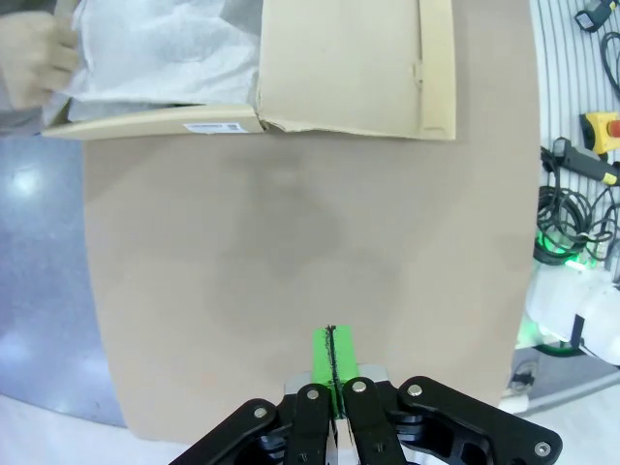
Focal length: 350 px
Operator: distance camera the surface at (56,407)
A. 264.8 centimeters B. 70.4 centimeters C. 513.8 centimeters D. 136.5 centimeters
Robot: D. 136.5 centimeters
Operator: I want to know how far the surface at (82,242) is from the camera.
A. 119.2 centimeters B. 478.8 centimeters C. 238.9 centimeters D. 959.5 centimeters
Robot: A. 119.2 centimeters
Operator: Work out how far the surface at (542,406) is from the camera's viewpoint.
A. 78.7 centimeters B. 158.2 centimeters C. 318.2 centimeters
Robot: B. 158.2 centimeters
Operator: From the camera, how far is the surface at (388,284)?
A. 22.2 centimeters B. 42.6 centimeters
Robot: B. 42.6 centimeters
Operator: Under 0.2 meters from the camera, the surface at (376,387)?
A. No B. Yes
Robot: B. Yes
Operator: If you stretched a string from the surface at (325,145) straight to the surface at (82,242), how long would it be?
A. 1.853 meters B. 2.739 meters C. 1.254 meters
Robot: C. 1.254 meters
